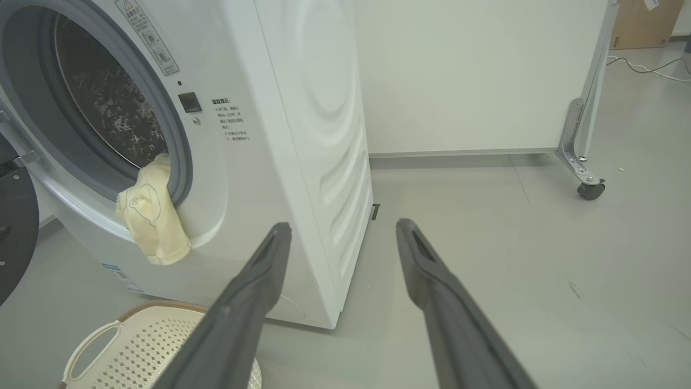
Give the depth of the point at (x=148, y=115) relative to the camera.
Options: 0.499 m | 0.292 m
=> 0.499 m
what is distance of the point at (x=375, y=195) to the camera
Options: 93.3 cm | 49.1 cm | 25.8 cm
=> 93.3 cm
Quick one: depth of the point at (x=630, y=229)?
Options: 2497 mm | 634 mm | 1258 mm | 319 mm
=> 634 mm
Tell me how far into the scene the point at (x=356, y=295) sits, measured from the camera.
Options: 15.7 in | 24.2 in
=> 24.2 in
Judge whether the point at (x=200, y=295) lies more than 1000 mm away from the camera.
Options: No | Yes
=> No
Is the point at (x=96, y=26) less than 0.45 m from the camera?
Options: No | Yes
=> Yes
